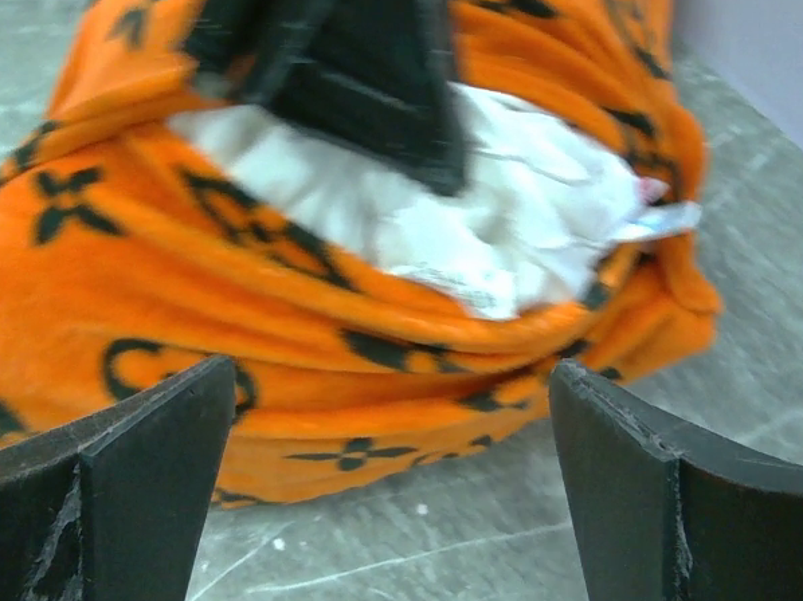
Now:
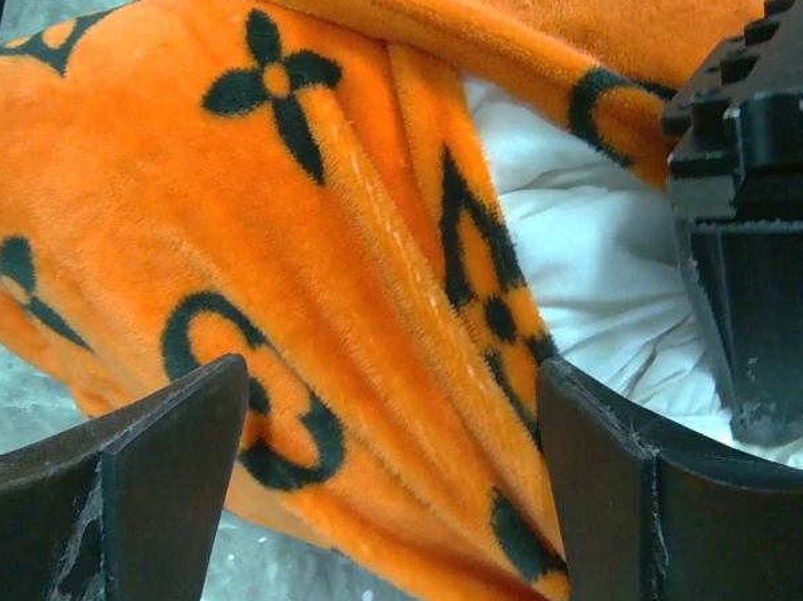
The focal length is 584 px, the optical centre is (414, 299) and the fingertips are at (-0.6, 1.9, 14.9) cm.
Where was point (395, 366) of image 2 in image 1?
[233, 301]
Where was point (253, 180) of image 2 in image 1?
[87, 262]
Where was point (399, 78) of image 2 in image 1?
[132, 149]
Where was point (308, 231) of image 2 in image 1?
[134, 265]
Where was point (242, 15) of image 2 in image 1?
[32, 180]
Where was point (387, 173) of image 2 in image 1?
[157, 202]
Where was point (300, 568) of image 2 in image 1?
[358, 520]
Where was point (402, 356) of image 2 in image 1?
[233, 293]
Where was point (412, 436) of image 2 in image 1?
[271, 334]
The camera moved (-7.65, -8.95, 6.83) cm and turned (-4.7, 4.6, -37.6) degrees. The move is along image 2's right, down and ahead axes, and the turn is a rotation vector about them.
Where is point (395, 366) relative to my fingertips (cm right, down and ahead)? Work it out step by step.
In image 1: (233, 301)
Lens distortion: small
Without the rotation = (233, 301) rotated by (4.7, -4.6, 37.6) degrees = (235, 125)
Parallax in y = 125 − 366 = -241 px
Pixels from centre = 125 − 299 = -174 px
Depth = (focal length × move down − pixels from centre × move ahead) / parallax = (584 × (-8.95) − (-174) × 6.83) / (-241) = (-5226.8 − (-1188.42)) / (-241) = -4038.38 / (-241) = 16.8 cm
Right of the camera = (x − centre x) × depth / focal length = (395 − 414) × 16.8 / 584 = -0.5 cm
Down from the camera = (y − centre y) × depth / focal length = (366 − 299) × 16.8 / 584 = 1.9 cm
From the fingertips = (right, down, depth) − fingertips = (-0.5, 1.9, 16.8) − (-0.6, 1.9, 14.9) = (0.1, 0.0, 1.9) cm
Between the fingers? maybe
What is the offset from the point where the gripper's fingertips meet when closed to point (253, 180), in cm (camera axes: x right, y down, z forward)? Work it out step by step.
In image 1: (87, 262)
Lens distortion: small
Without the rotation = (87, 262) rotated by (4.7, -4.6, 37.6) degrees = (132, -8)
Parallax in y = -8 − 180 = -188 px
Pixels from centre = -8 − 299 = -307 px
Depth = (focal length × move down − pixels from centre × move ahead) / parallax = (584 × (-8.95) − (-307) × 6.83) / (-188) = (-5226.8 − (-2096.81)) / (-188) = -3129.99 / (-188) = 16.6 cm
Right of the camera = (x − centre x) × depth / focal length = (253 − 414) × 16.6 / 584 = -4.6 cm
Down from the camera = (y − centre y) × depth / focal length = (180 − 299) × 16.6 / 584 = -3.4 cm
From the fingertips = (right, down, depth) − fingertips = (-4.6, -3.4, 16.6) − (-0.6, 1.9, 14.9) = (-4.0, -5.3, 1.7) cm
Between the fingers? no
